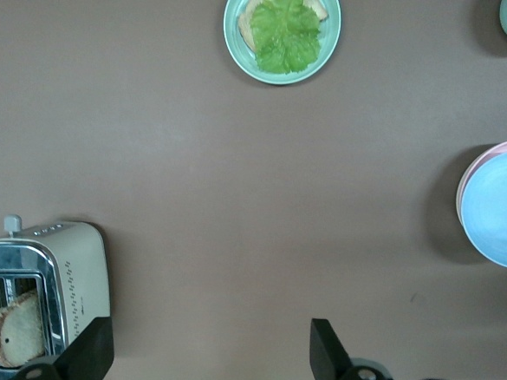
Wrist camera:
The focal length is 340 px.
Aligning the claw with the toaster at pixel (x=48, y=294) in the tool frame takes 10.6 in left and 3.6 in down.
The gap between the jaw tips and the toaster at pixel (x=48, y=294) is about 17.3 in.
